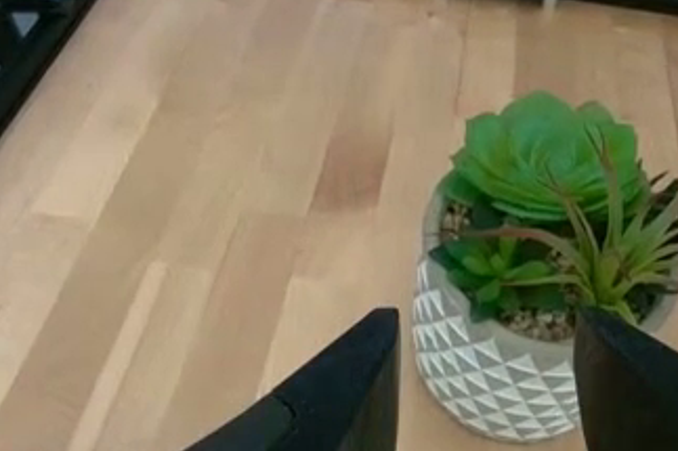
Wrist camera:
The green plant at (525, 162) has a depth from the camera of 32.4 centimeters.
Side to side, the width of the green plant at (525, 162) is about 8.8 centimeters.
